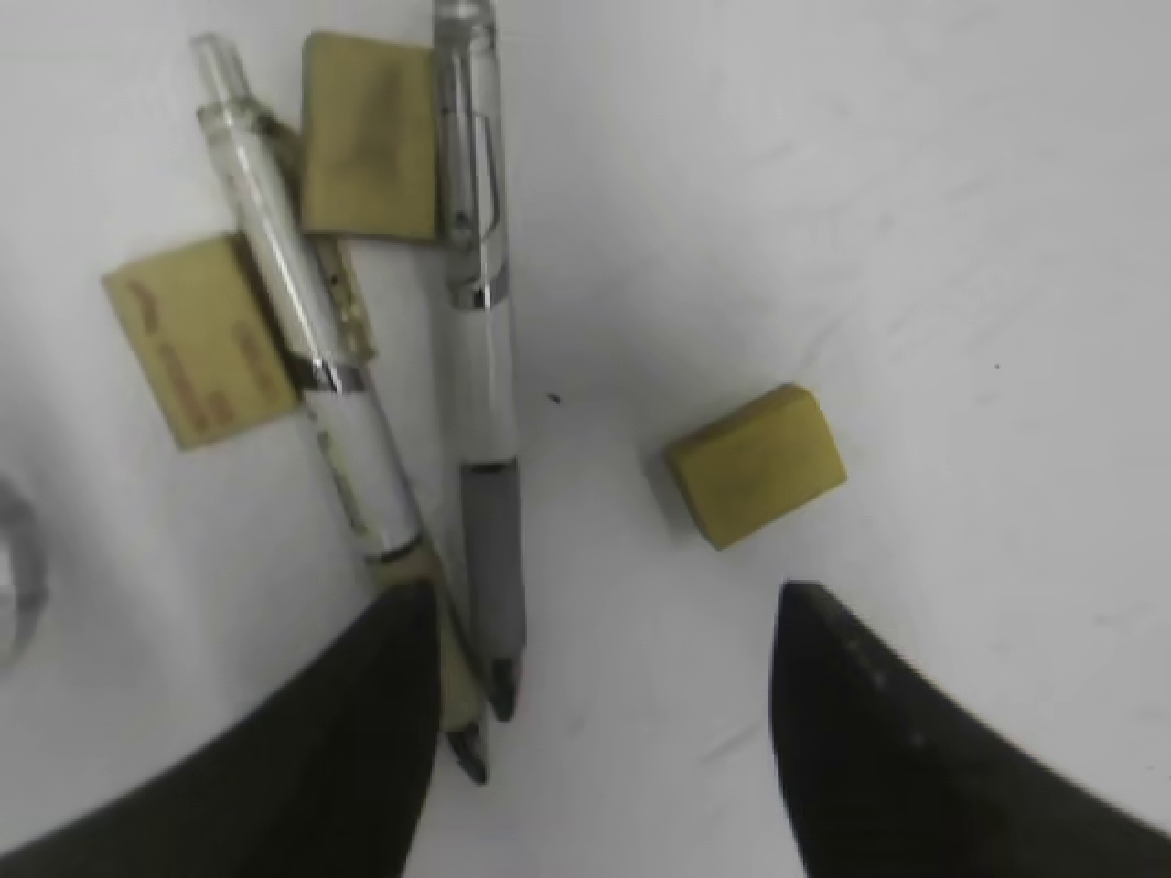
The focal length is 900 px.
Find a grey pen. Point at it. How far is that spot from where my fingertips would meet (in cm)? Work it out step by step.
Where the fingertips would meet: pixel (606, 671), depth ≈ 12.0 cm
Grey pen: pixel (482, 233), depth ≈ 16.5 cm
Ahead = object depth - fingertip depth = 16.5 - 12.0 = 4.5 cm
Right of the fingertips ≈ -2.2 cm
Down from the fingertips ≈ -6.7 cm
Straight-line distance = sqrt(ahead^2 + right^2 + down^2) = sqrt(4.5^2 + (-2.2)^2 + (-6.7)^2) = 8.4 cm
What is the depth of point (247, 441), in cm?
17.0
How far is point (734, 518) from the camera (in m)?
0.18
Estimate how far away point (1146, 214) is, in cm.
20.4
